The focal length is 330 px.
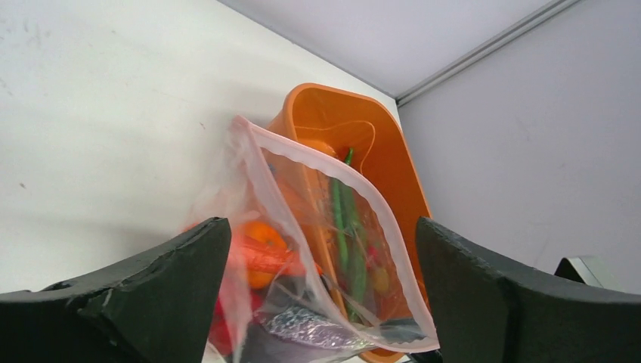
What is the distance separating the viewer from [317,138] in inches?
25.29

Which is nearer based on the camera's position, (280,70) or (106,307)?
(106,307)

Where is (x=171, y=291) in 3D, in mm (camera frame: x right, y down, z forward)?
(-45, 31, 95)

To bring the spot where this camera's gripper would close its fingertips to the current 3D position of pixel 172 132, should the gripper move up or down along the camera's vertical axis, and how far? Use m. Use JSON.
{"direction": "up", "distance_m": 0.096}

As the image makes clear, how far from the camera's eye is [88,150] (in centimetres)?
40.0

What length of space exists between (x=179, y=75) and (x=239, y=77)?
0.387 feet

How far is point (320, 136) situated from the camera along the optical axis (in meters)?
0.638

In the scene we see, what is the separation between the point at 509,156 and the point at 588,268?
0.588 meters

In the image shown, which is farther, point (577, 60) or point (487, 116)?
point (487, 116)

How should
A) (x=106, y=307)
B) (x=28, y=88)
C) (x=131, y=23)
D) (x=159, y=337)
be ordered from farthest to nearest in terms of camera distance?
(x=131, y=23), (x=28, y=88), (x=159, y=337), (x=106, y=307)

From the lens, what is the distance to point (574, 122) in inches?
27.01

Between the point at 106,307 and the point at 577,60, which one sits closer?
the point at 106,307

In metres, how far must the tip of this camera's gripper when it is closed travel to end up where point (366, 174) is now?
0.516

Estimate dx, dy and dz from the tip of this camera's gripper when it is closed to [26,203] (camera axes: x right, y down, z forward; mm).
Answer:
(-315, 0, 193)

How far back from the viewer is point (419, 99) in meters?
0.973

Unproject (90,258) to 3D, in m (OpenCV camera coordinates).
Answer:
(-0.262, 0.082, 0.362)

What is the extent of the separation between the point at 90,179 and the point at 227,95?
266mm

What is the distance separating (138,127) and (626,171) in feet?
2.782

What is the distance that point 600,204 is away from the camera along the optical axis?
2.087 ft

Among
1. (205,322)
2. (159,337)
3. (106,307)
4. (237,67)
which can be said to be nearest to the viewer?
(106,307)

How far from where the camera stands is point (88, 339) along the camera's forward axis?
62 millimetres

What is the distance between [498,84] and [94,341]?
3.053ft

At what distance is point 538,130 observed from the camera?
73.3cm

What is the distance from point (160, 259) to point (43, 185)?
1.226 ft

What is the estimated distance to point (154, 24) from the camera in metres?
0.533

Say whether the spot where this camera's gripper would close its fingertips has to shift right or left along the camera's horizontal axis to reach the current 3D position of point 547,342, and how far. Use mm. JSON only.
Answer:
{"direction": "right", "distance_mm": 44}

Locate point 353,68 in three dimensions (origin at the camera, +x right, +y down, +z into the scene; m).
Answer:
(0.075, -0.312, 0.878)
